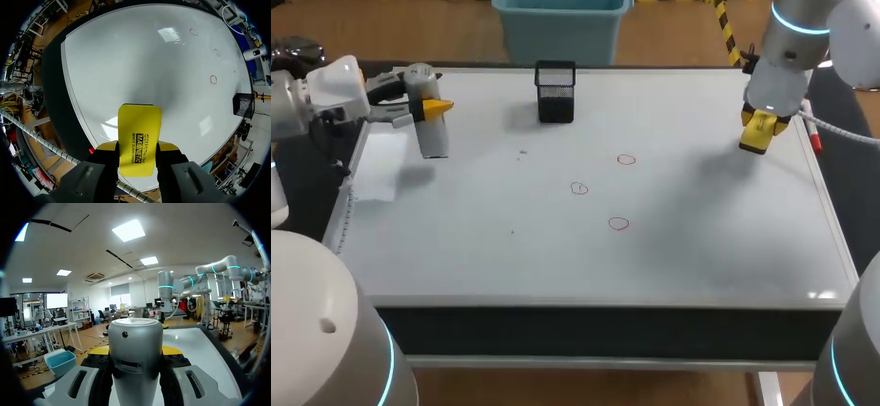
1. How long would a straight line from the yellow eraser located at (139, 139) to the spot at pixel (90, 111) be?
Roughly 13.3 cm.
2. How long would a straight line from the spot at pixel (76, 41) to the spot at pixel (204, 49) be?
Roughly 35.9 cm.
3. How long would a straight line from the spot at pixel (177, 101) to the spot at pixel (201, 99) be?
Roughly 7.2 cm.
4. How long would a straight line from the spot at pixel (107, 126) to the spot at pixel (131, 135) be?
Roughly 10.5 cm.
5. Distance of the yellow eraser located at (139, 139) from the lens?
Maybe 8.9 cm.
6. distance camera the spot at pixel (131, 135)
Close to 8.9 cm.
